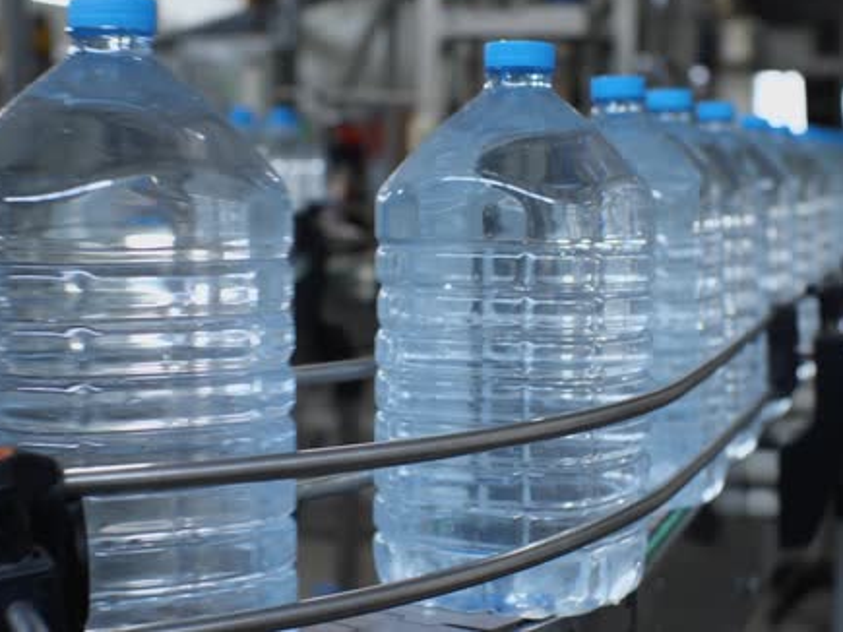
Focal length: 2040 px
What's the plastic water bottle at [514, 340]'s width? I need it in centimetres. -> 18.3 centimetres.
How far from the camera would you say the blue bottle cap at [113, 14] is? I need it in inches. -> 46.2 inches.
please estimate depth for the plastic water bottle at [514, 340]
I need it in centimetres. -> 137.2 centimetres.
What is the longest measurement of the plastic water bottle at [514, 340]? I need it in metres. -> 0.384 metres.
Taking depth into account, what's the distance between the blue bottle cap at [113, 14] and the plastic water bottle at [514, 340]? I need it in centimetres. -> 35.9 centimetres.
